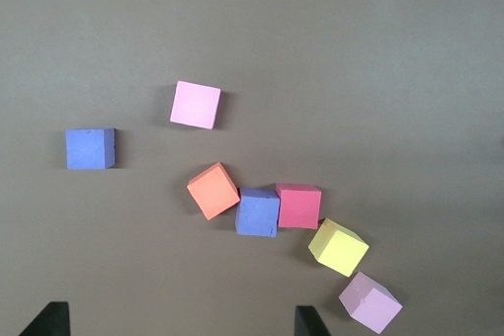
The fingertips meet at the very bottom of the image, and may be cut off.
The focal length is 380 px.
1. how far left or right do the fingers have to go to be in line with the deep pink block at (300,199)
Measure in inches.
Probably 6.0 inches right.
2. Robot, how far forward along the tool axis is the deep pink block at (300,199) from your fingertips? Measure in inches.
Approx. 16.4 inches.
